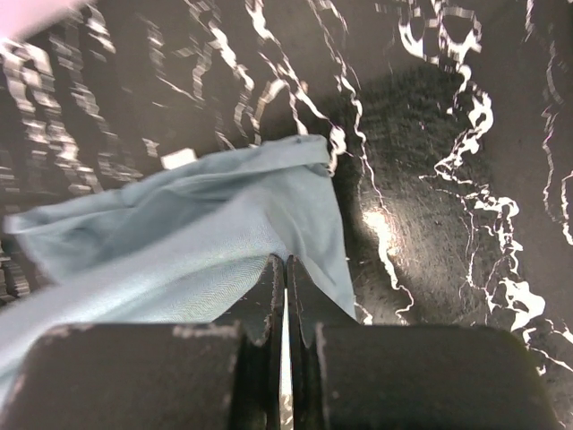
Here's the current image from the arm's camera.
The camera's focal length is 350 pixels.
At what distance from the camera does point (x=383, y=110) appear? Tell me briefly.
In camera coordinates, point (x=383, y=110) has a depth of 10.5in.

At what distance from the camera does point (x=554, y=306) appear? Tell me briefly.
In camera coordinates, point (x=554, y=306) has a depth of 10.6in.

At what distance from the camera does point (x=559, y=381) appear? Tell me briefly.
In camera coordinates, point (x=559, y=381) has a depth of 11.0in.

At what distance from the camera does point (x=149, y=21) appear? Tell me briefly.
In camera coordinates, point (x=149, y=21) has a depth of 11.2in.

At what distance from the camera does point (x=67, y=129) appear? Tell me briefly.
In camera coordinates, point (x=67, y=129) has a depth of 12.2in.

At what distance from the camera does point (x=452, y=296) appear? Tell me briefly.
In camera coordinates, point (x=452, y=296) has a depth of 11.1in.

